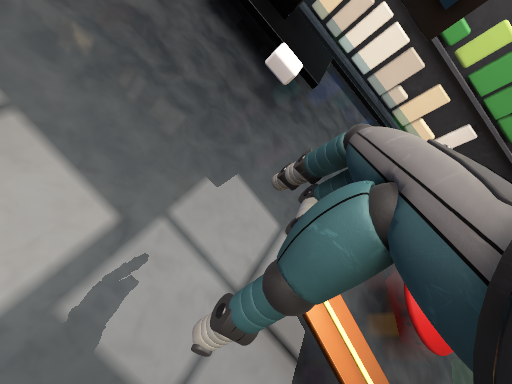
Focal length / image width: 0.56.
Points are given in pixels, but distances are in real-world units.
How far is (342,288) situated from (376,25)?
206.6cm

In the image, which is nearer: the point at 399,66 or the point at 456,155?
the point at 456,155

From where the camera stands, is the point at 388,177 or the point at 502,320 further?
the point at 388,177

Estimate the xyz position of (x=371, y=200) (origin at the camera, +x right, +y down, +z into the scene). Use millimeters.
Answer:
(30, 2, 76)

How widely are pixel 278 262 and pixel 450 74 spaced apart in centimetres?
218.9

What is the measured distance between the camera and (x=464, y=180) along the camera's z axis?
63mm

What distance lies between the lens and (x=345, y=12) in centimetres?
175.6

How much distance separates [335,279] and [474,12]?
210.9cm

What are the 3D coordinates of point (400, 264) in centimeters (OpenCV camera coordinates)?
(3.2, 1.6, 6.5)

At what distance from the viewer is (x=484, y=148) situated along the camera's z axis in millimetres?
1991

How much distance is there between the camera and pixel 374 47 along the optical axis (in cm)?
182.1

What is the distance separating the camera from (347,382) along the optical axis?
317 mm

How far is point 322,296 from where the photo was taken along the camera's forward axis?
8.4 cm

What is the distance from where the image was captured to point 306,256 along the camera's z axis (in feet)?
0.266

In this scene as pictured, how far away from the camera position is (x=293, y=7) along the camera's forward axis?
512mm

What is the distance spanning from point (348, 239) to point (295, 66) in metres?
0.440

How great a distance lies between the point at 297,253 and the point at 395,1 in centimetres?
206.0

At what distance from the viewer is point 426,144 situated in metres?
0.083

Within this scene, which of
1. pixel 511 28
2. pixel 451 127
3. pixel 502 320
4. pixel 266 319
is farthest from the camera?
pixel 451 127

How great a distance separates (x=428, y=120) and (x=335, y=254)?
2.307m

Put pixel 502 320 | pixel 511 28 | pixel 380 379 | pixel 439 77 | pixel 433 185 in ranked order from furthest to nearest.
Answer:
pixel 439 77 > pixel 511 28 > pixel 380 379 > pixel 433 185 > pixel 502 320

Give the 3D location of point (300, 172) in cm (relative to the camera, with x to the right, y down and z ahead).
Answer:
(2.3, -1.0, 15.2)

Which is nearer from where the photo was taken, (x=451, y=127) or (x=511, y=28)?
(x=511, y=28)
